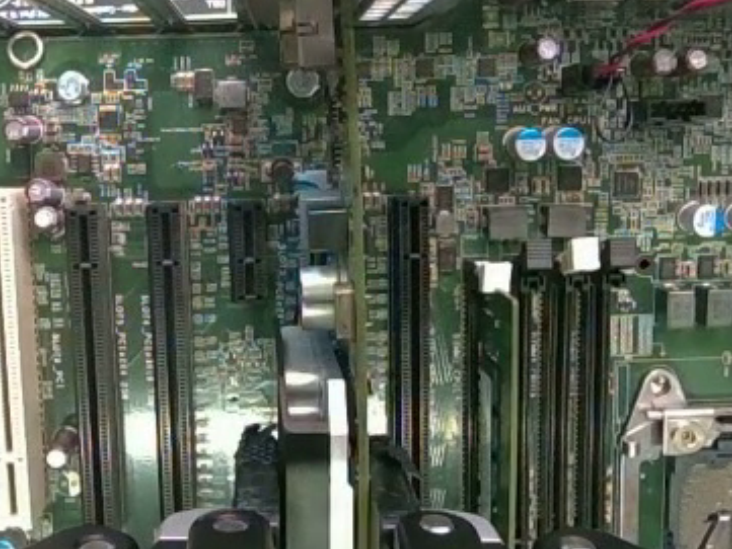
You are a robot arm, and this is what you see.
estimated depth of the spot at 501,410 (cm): 22
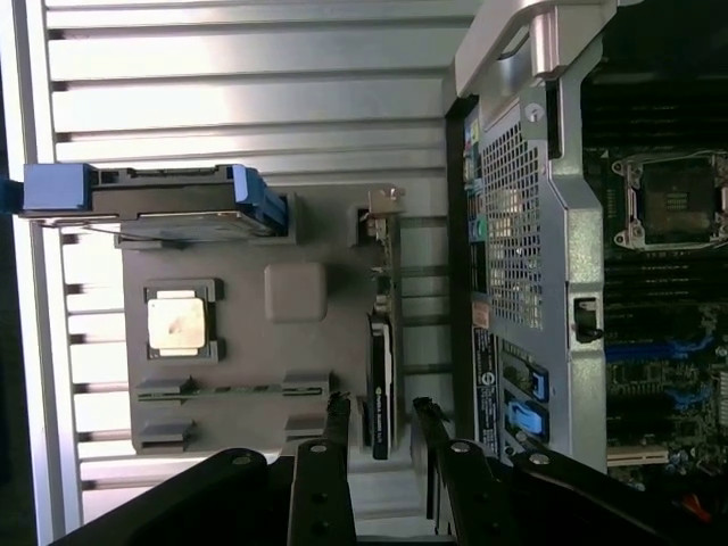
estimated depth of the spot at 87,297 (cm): 36
